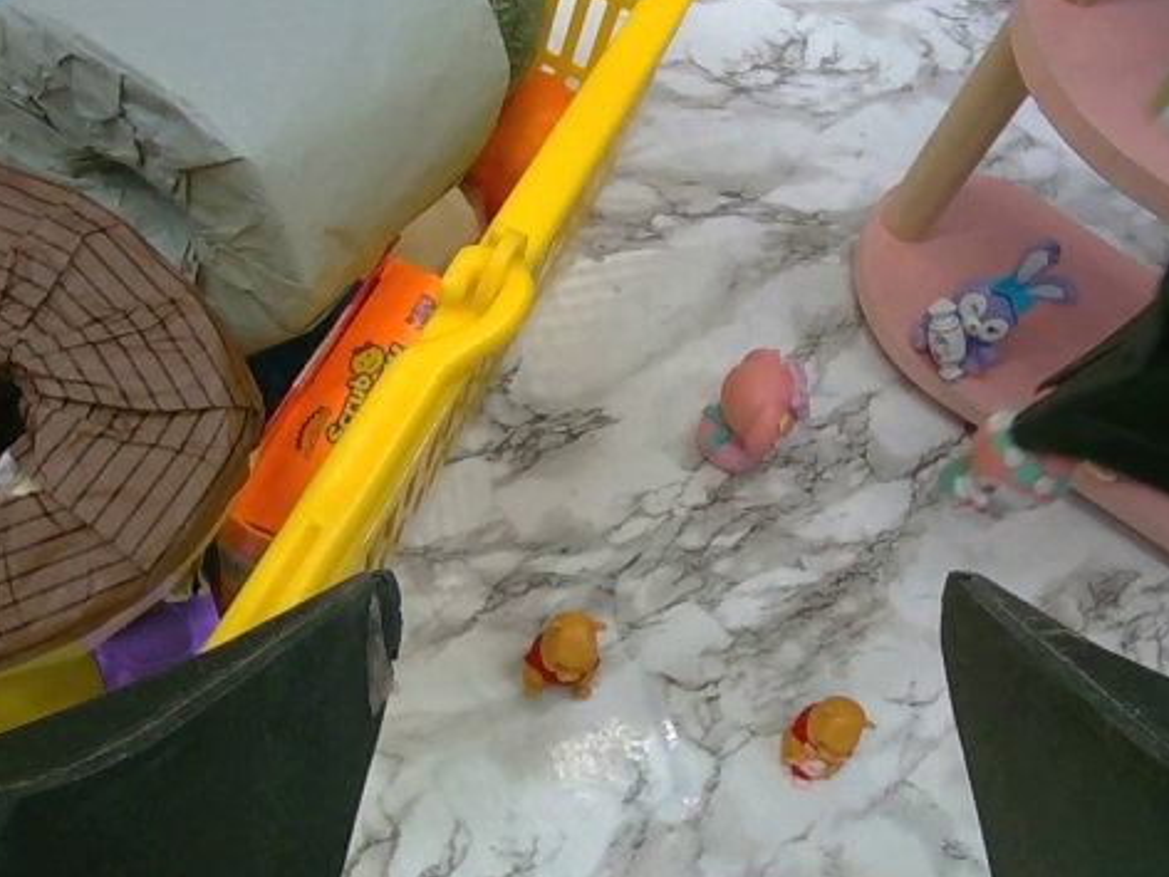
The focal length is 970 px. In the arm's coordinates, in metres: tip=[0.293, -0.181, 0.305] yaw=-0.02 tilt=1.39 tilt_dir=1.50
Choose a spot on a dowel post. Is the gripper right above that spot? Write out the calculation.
Dowel post: pixel (967, 127)
Going straight down, the gripper lands at: (493, 857)
Error right in the picture ≈ 0.191 m
Error up in the picture ≈ 0.345 m
Picture right, in the arm's axes = (cos(yaw), sin(yaw)) = (cos(-0.02), sin(-0.02)) = (1.000, -0.020)
Picture up, in the arm's axes = (-sin(yaw), cos(yaw)) = (0.020, 1.000)
Move = error right · picture right + error up · picture up = 0.191 · (1.000, -0.020) + 0.345 · (0.020, 1.000) = (0.198, 0.341) m
Target = tip + move = (0.293, -0.181) + (0.198, 0.341) = (0.491, 0.160) m
Length of the move = √(0.198² + 0.341²) = 0.394 m
Lined up (within 0.02 m)? 0.394 ≥ 0.02, so no
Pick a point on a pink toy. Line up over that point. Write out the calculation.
Pink toy: pixel (764, 400)
Going straight down, the gripper lands at: (493, 857)
Error right in the picture ≈ 0.099 m
Error up in the picture ≈ 0.200 m
Picture right, in the arm's axes = (cos(yaw), sin(yaw)) = (cos(-0.02), sin(-0.02)) = (1.000, -0.020)
Picture up, in the arm's axes = (-sin(yaw), cos(yaw)) = (0.020, 1.000)
Move = error right · picture right + error up · picture up = 0.099 · (1.000, -0.020) + 0.200 · (0.020, 1.000) = (0.103, 0.198) m
Target = tip + move = (0.293, -0.181) + (0.103, 0.198) = (0.396, 0.017) m
Length of the move = √(0.103² + 0.198²) = 0.223 m
Already lined up (within 0.02 m)? 0.223 ≥ 0.02, so no
